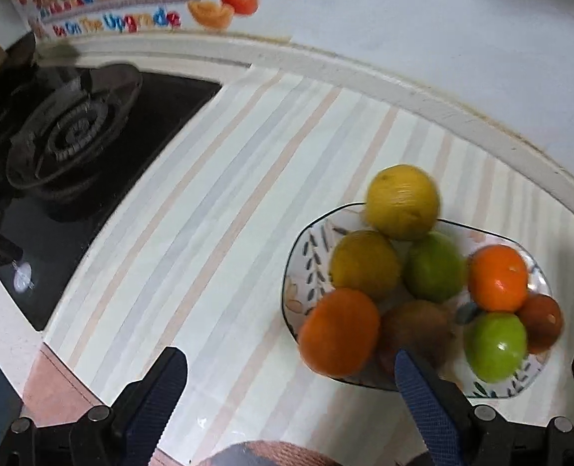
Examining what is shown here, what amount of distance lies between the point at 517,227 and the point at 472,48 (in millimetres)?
215

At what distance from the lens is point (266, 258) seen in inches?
11.25

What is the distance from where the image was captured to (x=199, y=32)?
0.41 metres

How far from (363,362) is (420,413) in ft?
0.34

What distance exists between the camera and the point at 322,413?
0.732 ft

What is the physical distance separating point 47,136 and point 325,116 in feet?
1.41

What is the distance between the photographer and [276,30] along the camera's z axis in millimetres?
363

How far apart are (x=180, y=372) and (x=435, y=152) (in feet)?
1.18

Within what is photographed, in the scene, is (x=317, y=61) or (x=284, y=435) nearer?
(x=284, y=435)

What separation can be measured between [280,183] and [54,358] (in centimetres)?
32.0

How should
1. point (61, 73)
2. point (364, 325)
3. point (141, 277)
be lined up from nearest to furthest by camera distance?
1. point (364, 325)
2. point (141, 277)
3. point (61, 73)

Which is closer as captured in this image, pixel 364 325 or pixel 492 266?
pixel 364 325

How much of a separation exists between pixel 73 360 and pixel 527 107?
58.7cm

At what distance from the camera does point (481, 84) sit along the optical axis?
0.28 meters

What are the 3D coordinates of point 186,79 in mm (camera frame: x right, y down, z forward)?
(-153, -240, 413)

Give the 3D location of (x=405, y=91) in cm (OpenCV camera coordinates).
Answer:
(14.9, -18.4, 34.2)

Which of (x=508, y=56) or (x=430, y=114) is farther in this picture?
(x=430, y=114)

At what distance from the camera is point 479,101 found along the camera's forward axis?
0.984ft

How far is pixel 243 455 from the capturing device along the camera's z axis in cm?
20.8

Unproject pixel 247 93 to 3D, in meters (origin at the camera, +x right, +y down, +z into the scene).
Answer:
(-0.055, -0.194, 0.390)

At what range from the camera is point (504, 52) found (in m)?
0.23

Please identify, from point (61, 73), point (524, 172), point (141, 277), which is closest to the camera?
point (141, 277)

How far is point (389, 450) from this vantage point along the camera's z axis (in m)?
0.20
